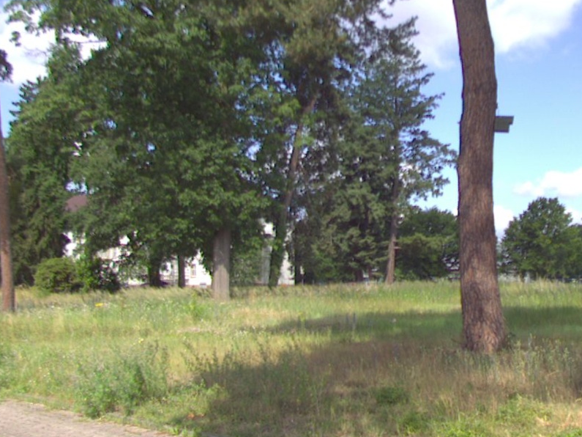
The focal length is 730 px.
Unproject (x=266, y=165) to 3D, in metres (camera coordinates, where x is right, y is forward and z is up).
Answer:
(-1.37, 43.97, 3.02)

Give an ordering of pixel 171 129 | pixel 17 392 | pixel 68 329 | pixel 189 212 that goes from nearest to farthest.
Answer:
pixel 17 392, pixel 68 329, pixel 189 212, pixel 171 129

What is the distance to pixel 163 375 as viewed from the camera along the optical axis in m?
8.09

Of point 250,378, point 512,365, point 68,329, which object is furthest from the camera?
point 68,329

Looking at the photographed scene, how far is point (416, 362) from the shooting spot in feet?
30.7

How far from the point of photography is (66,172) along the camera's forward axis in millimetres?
82075

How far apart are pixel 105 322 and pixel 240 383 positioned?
13390mm

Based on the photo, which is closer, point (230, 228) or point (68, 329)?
point (68, 329)

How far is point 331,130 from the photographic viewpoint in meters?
52.7

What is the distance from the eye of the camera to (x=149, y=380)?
789 centimetres

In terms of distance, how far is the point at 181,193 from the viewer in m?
48.0

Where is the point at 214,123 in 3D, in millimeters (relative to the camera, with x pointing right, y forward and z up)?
(-4093, 41228, 5033)

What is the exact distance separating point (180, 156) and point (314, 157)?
46.9 feet

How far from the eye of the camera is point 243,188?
43129mm

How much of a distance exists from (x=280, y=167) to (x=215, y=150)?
4.38m

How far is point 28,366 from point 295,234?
133ft

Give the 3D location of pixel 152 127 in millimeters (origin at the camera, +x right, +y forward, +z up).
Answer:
(-8112, 44678, 5129)

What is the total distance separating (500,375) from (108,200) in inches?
2300

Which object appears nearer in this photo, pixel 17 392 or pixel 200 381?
pixel 200 381

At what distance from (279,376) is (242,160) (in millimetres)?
33956

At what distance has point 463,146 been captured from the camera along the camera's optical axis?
38.9ft

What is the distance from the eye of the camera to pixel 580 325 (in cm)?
2002

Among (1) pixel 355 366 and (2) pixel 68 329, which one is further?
(2) pixel 68 329
